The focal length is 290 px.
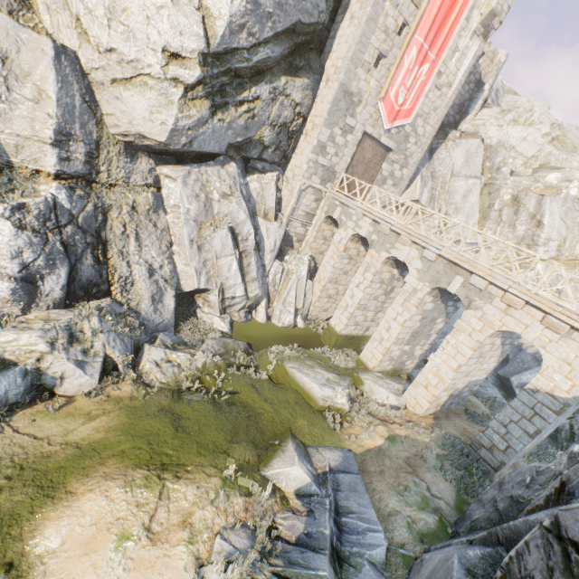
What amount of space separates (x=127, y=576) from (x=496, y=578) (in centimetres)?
682

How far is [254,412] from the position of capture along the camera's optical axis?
10.4 meters

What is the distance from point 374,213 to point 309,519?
539 inches

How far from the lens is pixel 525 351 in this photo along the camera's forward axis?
21484 mm

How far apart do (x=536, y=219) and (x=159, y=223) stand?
27904 millimetres

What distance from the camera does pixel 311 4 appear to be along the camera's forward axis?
1431cm

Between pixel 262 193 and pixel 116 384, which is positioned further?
pixel 262 193

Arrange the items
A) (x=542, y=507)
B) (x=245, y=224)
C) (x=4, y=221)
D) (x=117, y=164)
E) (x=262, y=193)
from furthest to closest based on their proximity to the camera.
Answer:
1. (x=262, y=193)
2. (x=245, y=224)
3. (x=117, y=164)
4. (x=4, y=221)
5. (x=542, y=507)

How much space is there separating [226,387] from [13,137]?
11.8m

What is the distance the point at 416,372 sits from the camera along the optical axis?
1755 cm

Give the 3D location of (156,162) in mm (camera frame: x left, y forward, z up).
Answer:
(6527, 14258, 6260)

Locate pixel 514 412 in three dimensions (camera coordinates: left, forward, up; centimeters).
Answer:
(-787, 1014, -429)

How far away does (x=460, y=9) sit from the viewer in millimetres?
16609

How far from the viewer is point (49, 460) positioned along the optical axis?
291 inches

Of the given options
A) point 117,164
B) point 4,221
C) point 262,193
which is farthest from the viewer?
point 262,193

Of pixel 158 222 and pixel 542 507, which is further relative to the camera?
pixel 158 222

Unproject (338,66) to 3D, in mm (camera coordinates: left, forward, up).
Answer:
(-2736, 16062, 12373)

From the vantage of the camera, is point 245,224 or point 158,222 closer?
point 158,222

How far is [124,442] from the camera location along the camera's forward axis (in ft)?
26.4

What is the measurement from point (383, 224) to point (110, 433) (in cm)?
1436

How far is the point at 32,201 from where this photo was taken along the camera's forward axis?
997cm

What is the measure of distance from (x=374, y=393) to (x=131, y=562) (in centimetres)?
1058

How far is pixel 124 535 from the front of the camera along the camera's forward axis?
620cm
